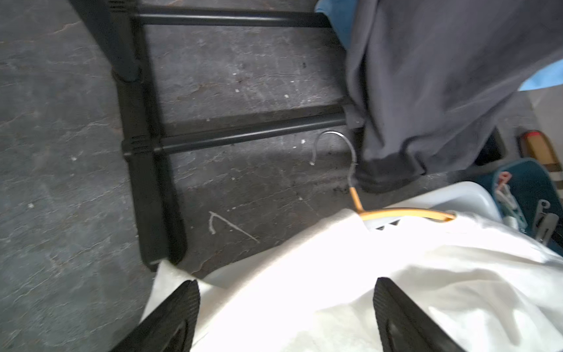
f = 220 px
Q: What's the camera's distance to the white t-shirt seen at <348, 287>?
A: 0.198 m.
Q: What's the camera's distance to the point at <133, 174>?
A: 0.219 m.
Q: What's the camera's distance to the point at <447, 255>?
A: 0.239 m.
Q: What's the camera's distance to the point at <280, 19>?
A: 0.326 m.
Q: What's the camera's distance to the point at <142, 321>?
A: 0.078 m.
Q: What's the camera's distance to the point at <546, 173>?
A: 0.367 m.
